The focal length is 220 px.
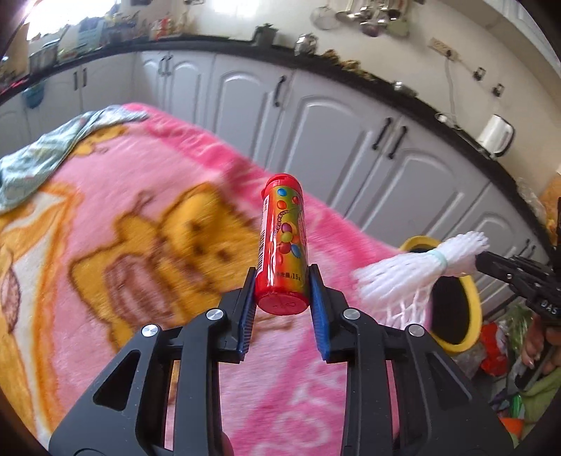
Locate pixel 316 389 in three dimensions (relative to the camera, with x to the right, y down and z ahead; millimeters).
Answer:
(29, 135, 135)

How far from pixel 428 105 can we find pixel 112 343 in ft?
4.53

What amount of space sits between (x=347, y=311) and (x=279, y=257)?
0.04 meters

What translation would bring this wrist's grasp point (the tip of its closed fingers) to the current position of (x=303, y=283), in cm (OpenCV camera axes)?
(1.2, -0.5, -2.9)

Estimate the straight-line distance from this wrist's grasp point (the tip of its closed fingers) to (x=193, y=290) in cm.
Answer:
8.9

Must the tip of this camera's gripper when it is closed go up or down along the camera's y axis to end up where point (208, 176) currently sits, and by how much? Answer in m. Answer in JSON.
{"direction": "up", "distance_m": 0.095}

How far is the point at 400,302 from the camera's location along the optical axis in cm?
12.5

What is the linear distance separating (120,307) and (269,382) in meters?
0.14

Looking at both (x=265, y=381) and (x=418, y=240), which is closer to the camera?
(x=265, y=381)

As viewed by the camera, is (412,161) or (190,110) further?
(190,110)

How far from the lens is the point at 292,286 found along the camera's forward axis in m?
0.10

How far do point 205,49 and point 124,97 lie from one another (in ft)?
2.79

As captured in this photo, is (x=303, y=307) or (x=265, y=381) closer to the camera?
(x=303, y=307)

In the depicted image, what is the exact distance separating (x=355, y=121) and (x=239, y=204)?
0.57 meters

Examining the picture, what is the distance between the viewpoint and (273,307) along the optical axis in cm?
10.4

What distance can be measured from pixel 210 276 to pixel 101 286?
109 mm

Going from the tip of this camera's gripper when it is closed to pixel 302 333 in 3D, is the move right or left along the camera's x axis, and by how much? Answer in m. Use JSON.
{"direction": "right", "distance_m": 0.020}

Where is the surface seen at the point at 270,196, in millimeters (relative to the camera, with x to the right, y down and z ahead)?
(-6, -17, 139)

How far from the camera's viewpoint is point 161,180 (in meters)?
0.25

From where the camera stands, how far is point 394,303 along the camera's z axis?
0.13 m

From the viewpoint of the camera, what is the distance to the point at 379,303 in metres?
0.13

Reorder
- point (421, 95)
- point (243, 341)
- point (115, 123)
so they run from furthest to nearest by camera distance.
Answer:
1. point (421, 95)
2. point (115, 123)
3. point (243, 341)

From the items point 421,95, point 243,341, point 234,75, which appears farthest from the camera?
point 421,95

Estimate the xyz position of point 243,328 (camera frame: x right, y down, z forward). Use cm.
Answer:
(-1.4, 4.0, 7.4)

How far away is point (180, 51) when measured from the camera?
29.81 inches

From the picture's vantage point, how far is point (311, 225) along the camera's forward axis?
26.9 cm

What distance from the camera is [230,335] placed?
70 millimetres
